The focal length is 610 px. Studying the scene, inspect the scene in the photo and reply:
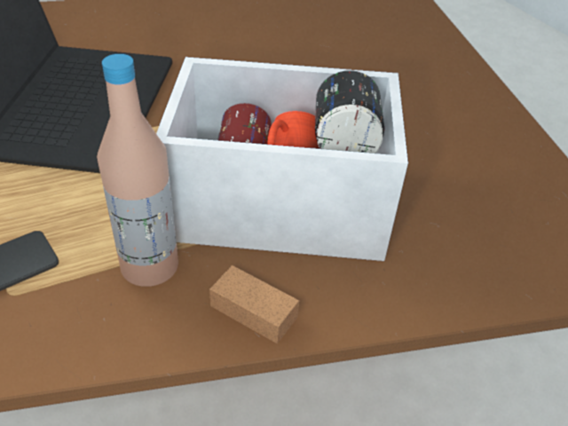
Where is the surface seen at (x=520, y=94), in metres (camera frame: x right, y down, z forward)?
(0.976, -0.489, 2.552)

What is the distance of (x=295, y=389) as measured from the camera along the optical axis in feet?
4.984

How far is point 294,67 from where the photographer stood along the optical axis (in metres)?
0.860

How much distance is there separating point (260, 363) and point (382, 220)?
235 mm

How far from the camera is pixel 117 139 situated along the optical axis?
0.639m

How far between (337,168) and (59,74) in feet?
2.104

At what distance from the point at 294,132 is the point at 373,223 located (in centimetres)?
16.1

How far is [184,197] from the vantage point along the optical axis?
0.780 meters

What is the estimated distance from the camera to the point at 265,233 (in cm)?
81.4

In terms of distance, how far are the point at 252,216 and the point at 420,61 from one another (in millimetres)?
616

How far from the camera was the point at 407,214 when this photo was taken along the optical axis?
904mm

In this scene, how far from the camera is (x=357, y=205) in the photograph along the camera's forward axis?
76.7cm

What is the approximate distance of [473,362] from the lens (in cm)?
160.2

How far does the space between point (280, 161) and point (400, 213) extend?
10.10 inches

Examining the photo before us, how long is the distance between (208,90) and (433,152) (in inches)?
15.25

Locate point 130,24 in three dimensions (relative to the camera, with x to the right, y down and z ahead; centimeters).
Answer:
(-32.6, -39.9, 128.9)

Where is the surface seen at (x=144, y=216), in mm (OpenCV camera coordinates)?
(-160, 4, 697)

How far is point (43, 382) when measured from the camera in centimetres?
67.8
